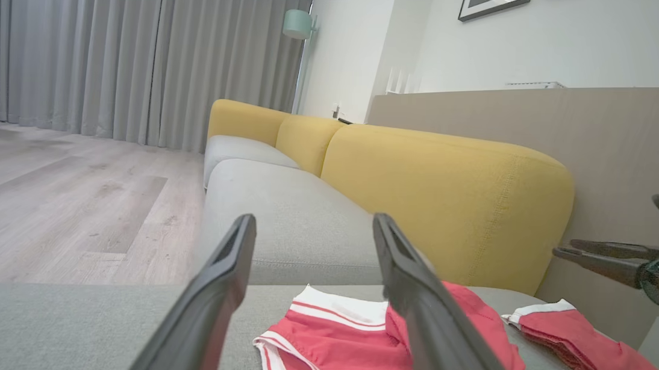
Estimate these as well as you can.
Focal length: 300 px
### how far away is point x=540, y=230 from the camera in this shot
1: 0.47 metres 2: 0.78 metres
2: 0.78 metres

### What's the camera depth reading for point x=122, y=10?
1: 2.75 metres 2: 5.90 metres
1: 2.75 metres

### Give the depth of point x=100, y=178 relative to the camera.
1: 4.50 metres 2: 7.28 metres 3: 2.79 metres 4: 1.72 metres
4: 1.72 metres

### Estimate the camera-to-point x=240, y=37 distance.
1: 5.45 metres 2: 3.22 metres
2: 3.22 metres

